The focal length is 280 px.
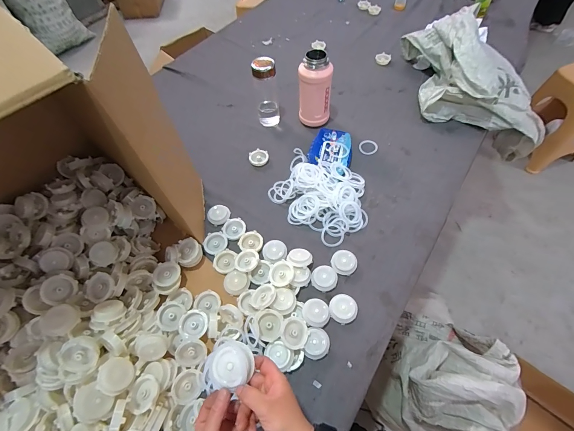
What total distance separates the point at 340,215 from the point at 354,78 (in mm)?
650

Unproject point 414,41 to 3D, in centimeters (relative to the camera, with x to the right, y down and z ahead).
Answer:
(46.1, -62.9, 101.8)

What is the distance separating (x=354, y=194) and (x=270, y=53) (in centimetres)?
83.2

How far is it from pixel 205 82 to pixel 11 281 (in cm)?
89.3

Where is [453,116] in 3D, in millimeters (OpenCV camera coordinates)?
(546, -324, 921)

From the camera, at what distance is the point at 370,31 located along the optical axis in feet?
4.142

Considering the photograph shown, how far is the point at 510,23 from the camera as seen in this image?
1.281m

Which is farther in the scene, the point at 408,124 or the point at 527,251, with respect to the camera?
the point at 527,251

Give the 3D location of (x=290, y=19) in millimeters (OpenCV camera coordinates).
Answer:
(17, -950, 1360)

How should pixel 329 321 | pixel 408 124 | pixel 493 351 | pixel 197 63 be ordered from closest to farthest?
pixel 329 321 → pixel 493 351 → pixel 408 124 → pixel 197 63

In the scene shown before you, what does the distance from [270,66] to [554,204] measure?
178.7 centimetres

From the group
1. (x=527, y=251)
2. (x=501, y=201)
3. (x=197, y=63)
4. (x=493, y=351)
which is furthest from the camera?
(x=501, y=201)

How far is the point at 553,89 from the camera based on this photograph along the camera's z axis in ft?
4.993

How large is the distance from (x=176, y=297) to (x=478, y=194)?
173.3cm

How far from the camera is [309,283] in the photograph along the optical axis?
644 mm

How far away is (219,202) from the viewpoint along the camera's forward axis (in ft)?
2.560

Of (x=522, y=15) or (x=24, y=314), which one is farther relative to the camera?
(x=522, y=15)

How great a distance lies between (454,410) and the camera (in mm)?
650

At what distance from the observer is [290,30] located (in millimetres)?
1300

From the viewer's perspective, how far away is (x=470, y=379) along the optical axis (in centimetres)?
61.3

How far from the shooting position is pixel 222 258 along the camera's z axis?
691mm

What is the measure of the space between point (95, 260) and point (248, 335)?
377mm

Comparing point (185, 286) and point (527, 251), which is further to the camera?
point (527, 251)
